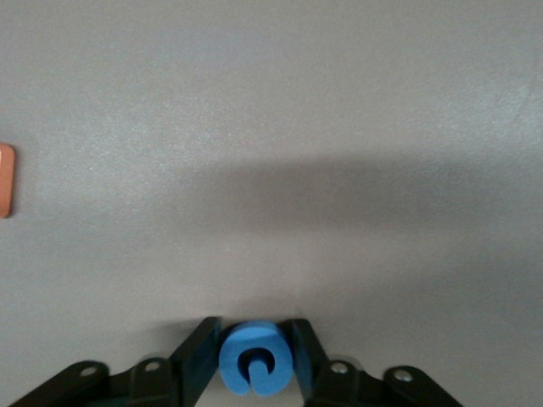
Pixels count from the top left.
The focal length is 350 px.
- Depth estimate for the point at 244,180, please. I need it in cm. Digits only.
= 14.6
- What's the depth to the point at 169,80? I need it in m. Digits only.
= 0.143
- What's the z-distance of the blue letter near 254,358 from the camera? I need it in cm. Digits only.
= 14.5
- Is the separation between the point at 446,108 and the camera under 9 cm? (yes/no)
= No.
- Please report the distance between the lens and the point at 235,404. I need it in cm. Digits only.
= 15.5
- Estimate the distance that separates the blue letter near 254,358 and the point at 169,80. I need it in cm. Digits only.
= 11.9
